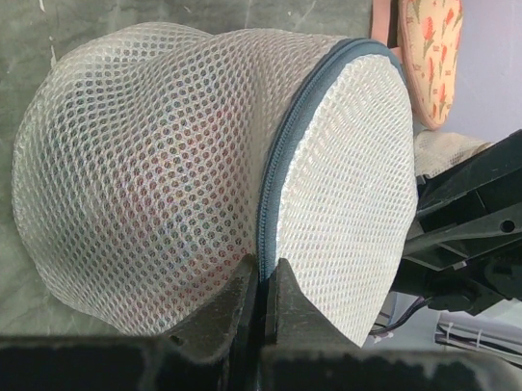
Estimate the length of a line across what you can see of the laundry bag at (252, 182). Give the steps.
Real span ~ 19.5 cm
Endpoints: (12, 173), (414, 189)
Span in the image = sqrt((414 - 12)**2 + (189 - 173)**2) = 402 px
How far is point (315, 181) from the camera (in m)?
0.144
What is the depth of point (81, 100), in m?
0.169
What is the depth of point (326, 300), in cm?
17.0
